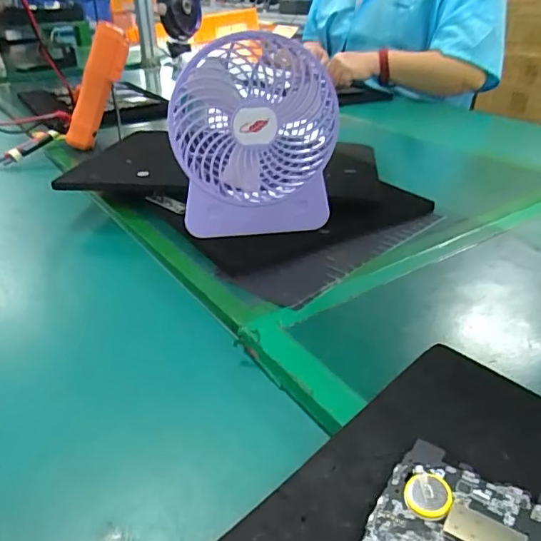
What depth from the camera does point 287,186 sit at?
44.2 cm

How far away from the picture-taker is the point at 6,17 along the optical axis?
1.741m

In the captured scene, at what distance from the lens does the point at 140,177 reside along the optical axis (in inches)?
20.80

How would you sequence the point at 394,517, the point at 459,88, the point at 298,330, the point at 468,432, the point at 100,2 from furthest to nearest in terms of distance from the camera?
1. the point at 100,2
2. the point at 459,88
3. the point at 298,330
4. the point at 468,432
5. the point at 394,517

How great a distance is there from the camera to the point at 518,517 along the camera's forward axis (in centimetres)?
21.1

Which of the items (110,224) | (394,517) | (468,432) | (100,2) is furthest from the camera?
(100,2)

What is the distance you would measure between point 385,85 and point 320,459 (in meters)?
0.862

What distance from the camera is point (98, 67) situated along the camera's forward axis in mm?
685

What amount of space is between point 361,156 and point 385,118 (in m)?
0.434

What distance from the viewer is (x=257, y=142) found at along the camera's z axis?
42.4 centimetres

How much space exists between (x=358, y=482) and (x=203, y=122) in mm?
302

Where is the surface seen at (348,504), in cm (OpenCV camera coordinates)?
(3.7, 11.1, 23.5)

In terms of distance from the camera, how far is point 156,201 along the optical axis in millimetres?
532

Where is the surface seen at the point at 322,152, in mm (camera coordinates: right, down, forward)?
(45, -102, 427)

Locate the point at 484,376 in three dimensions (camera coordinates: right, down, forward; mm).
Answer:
(120, 59, 277)

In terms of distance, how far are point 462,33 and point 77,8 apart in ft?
4.623

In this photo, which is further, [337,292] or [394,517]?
[337,292]

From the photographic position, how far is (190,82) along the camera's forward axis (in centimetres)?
38.9

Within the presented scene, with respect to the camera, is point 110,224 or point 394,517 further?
point 110,224

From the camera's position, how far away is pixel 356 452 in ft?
0.840

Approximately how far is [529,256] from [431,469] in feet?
0.893

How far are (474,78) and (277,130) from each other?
0.682m

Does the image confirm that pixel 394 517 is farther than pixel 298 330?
No
